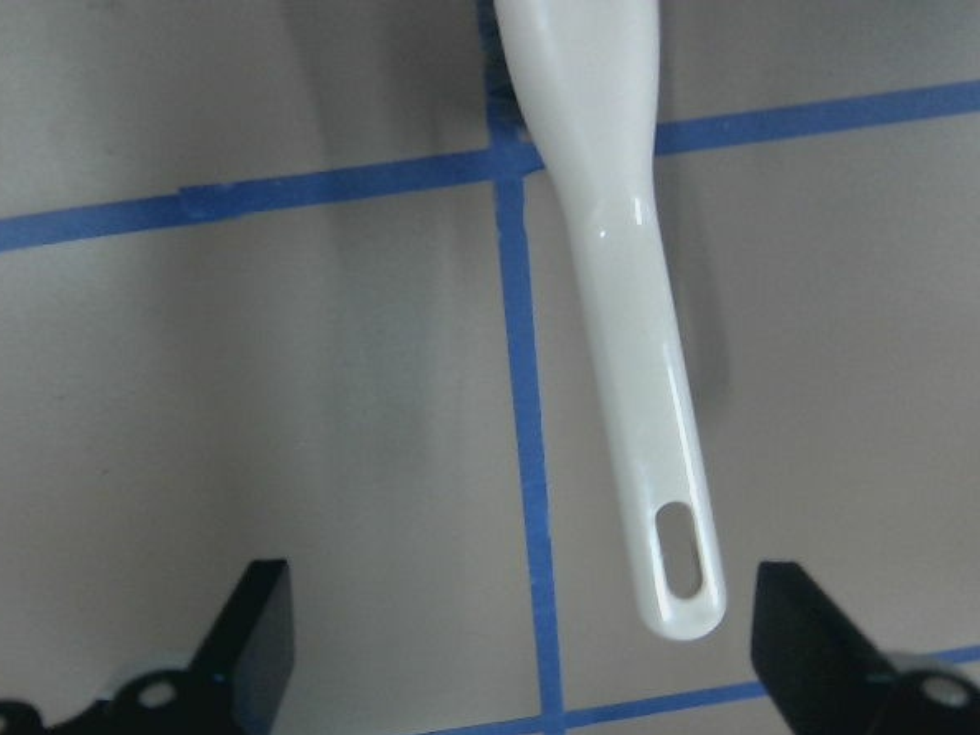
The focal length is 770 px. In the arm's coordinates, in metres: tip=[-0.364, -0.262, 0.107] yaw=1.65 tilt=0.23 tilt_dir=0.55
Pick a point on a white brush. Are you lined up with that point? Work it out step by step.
White brush: pixel (581, 56)
Going straight down, the gripper lands at: (467, 361)
Offset right in the image ≈ 0.023 m
Offset up in the image ≈ 0.098 m
Image right, in the arm's axes = (cos(yaw), sin(yaw)) = (cos(1.65), sin(1.65)) = (-0.079, 0.997)
Image up, in the arm's axes = (-sin(yaw), cos(yaw)) = (-0.997, -0.079)
Move = offset right × image right + offset up × image up = 0.023 × (-0.079, 0.997) + 0.098 × (-0.997, -0.079) = (-0.100, 0.015) m
New position = tip + move = (-0.364, -0.262) + (-0.100, 0.015) = (-0.464, -0.247) m
Distance to move = √((-0.100)² + 0.015²) = 0.101 m
Lined up (within 0.02 m)? 0.101 ≥ 0.02, so no
